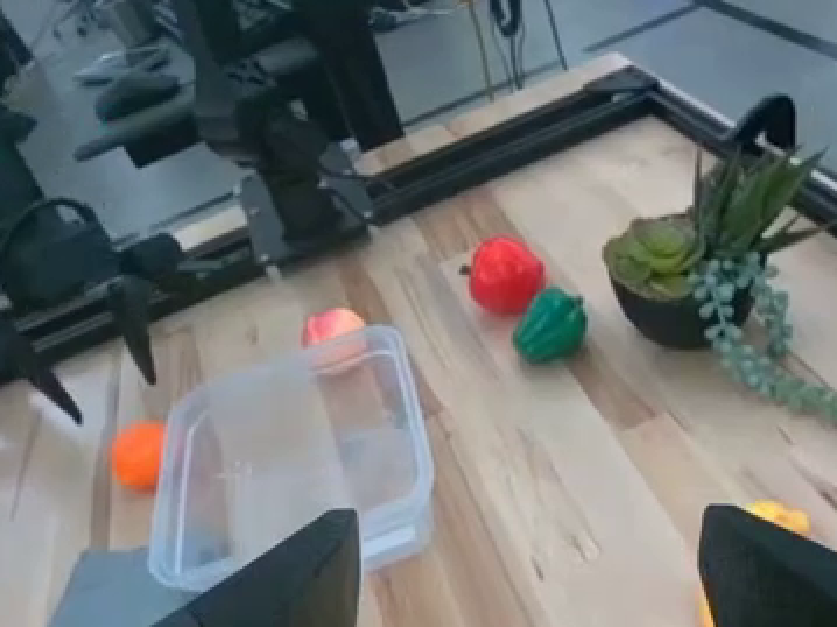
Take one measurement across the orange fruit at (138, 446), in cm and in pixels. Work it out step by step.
Actual size ≈ 4.9 cm
Edge pixels: (138, 423), (138, 488)
Apparent size = 488 − 423 = 65 px
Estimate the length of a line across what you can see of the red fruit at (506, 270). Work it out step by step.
Actual size ≈ 5.5 cm
Edge pixels: (481, 303), (526, 246)
Apparent size = √((526 − 481)² + (303 − 246)²) = 73 px
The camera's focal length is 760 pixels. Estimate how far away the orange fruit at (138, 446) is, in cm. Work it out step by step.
Depth = focal length × actual size / apparent size = 760 × 4.9 / 65 = 57.3 cm
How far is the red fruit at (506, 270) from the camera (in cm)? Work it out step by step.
Depth = focal length × actual size / apparent size = 760 × 5.5 / 73 = 57.3 cm
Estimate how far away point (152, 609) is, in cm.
45.6
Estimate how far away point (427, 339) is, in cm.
60.8
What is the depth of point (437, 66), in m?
3.255
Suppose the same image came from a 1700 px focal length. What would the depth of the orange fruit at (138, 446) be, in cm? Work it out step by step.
Depth = focal length × actual size / apparent size = 1700 × 4.9 / 65 = 128.2 cm
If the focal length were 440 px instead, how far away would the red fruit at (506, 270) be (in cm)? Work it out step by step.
Depth = focal length × actual size / apparent size = 440 × 5.5 / 73 = 33.2 cm
